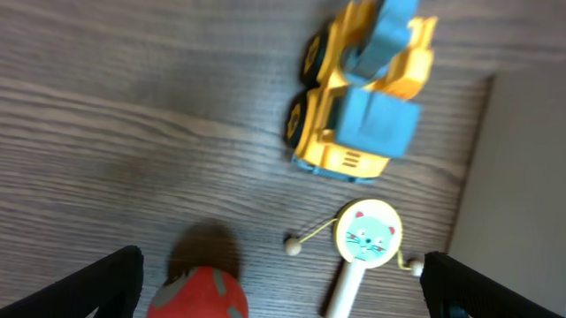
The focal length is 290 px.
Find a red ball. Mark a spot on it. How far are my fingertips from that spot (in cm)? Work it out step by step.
Where the fingertips would meet: pixel (281, 261), depth ≈ 9.5 cm
Red ball: pixel (205, 295), depth ≈ 15.5 cm
Ahead = object depth − fingertip depth = 15.5 − 9.5 = 6.0 cm
Right of the fingertips ≈ -4.2 cm
Down from the fingertips ≈ 4.0 cm
Total distance = √(ahead² + right² + down²) = √(6.0² + (-4.2)² + 4.0²) = 8.3 cm
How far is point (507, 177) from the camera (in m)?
0.190
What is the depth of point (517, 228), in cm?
17.5
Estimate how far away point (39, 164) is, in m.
0.175
